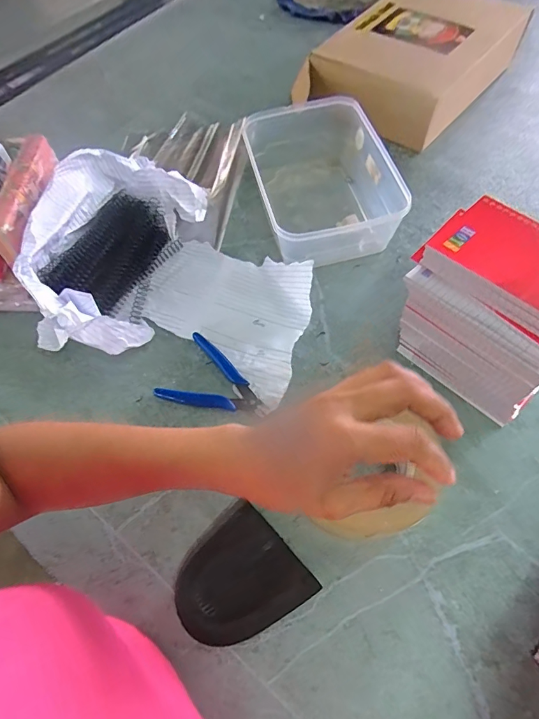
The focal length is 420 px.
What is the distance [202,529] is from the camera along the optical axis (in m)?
0.383

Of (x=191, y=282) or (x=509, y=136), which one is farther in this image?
(x=509, y=136)

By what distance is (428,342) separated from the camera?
430 mm

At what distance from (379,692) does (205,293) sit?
0.444 meters

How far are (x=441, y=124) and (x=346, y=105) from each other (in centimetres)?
15.0

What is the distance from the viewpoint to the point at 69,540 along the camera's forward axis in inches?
14.91

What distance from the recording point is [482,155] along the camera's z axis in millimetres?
641

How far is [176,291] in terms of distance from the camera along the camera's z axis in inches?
21.30

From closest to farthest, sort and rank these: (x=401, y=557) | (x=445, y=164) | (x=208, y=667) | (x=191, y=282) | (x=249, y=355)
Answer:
(x=208, y=667) → (x=401, y=557) → (x=249, y=355) → (x=191, y=282) → (x=445, y=164)

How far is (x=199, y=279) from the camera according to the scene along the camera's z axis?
1.805 feet

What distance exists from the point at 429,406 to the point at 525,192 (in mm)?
529

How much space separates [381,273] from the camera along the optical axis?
1.765ft

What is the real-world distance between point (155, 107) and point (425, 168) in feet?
1.470

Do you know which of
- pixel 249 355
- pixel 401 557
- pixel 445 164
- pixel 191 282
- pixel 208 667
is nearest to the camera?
pixel 208 667

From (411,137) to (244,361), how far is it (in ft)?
1.428

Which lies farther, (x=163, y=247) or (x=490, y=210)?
(x=163, y=247)

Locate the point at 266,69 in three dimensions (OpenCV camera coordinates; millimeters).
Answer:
(-9, -534, 839)

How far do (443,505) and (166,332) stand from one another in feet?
1.145

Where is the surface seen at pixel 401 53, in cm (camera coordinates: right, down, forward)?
(19.0, -44.1, 67.1)

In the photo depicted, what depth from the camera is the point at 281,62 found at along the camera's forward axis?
839 millimetres

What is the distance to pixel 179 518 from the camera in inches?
15.27

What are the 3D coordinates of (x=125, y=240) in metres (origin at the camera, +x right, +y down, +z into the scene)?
(-0.183, -0.146, 0.536)

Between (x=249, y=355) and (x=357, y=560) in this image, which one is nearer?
(x=357, y=560)
